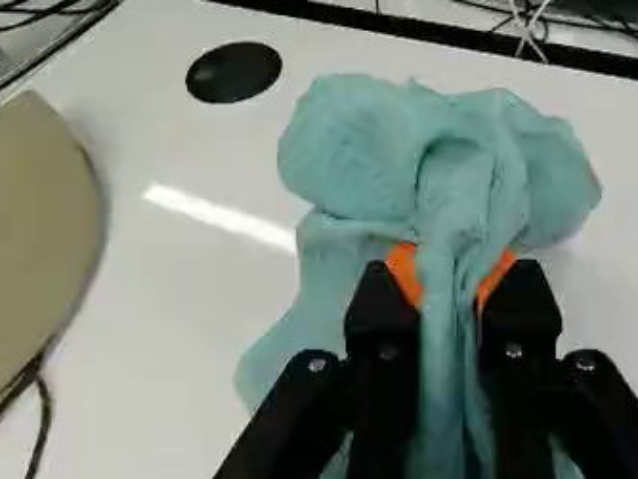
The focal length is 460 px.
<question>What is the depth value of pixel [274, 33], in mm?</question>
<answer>approx. 483 mm</answer>
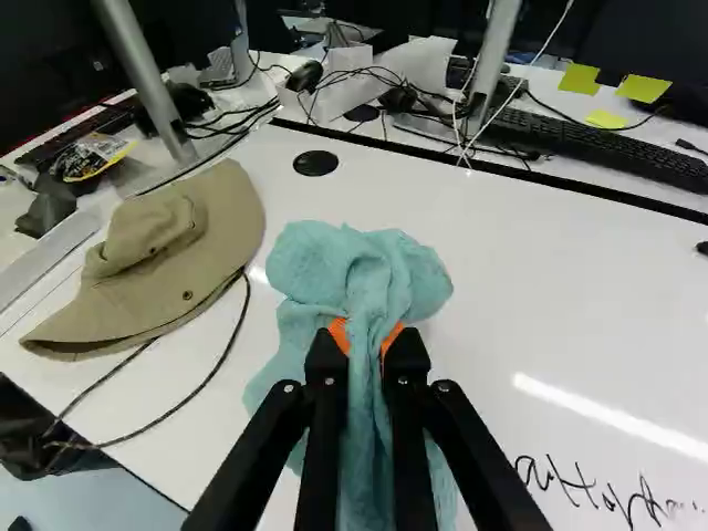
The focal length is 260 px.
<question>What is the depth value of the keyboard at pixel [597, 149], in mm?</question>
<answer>approx. 490 mm</answer>
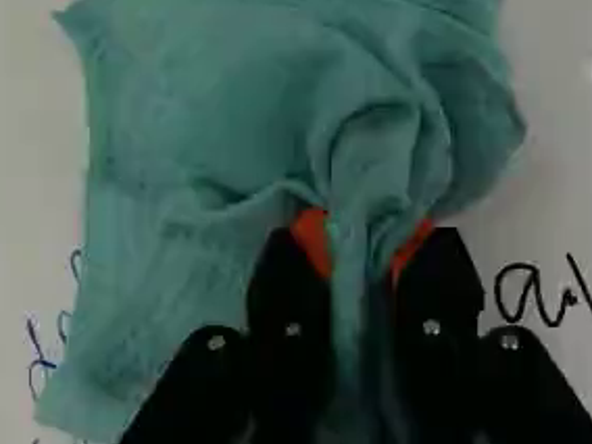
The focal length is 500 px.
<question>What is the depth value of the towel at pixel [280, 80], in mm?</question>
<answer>approx. 171 mm</answer>
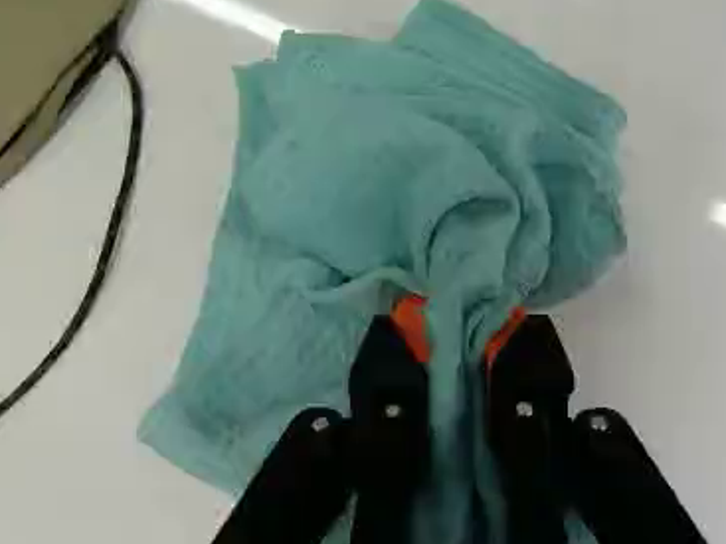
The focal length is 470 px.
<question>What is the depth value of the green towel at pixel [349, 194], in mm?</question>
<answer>approx. 173 mm</answer>
